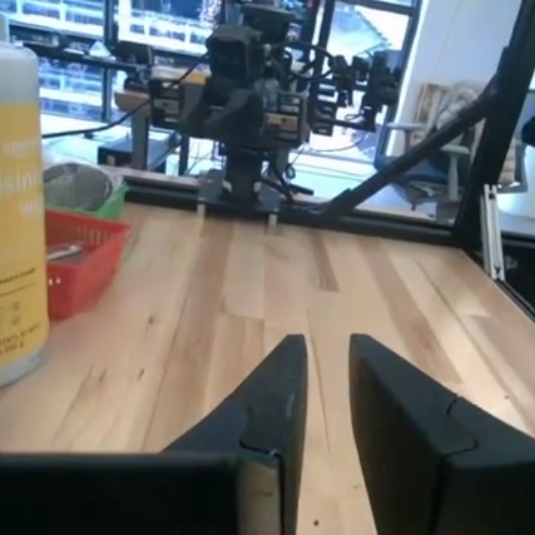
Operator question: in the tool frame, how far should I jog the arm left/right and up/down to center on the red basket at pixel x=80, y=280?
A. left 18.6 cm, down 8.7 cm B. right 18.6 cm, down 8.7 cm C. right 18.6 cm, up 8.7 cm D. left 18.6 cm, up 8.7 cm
A
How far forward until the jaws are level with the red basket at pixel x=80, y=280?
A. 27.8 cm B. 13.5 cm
A
